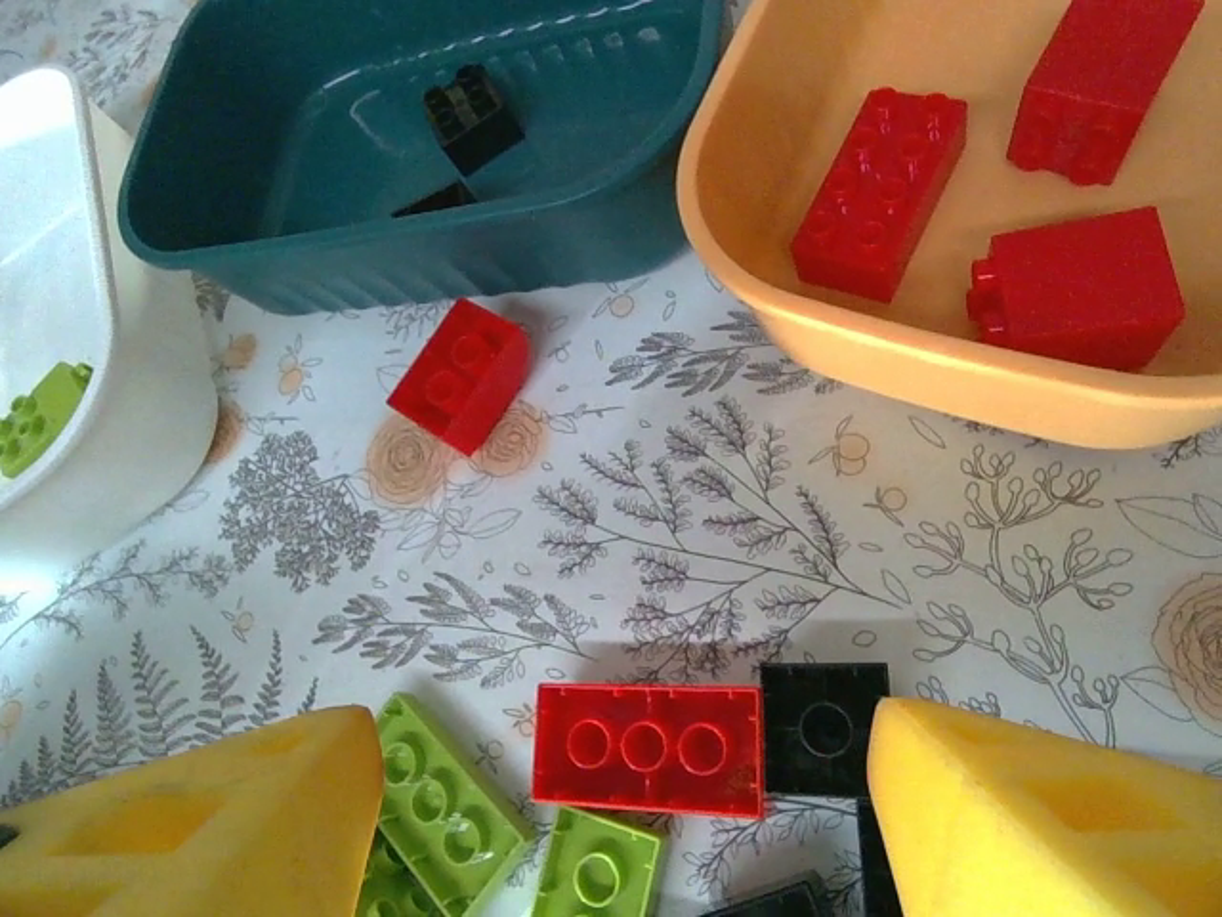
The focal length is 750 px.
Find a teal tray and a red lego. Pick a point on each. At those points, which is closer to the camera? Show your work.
Teal tray: at (287, 138), depth ≈ 36.2 cm
Red lego: at (871, 209), depth ≈ 22.7 cm
Comparison: 22.7 < 36.2
Answer: red lego
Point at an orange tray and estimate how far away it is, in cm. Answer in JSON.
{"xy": [804, 62], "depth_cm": 23.9}
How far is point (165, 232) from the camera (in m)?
0.302
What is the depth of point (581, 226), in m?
0.230
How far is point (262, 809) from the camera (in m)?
0.066
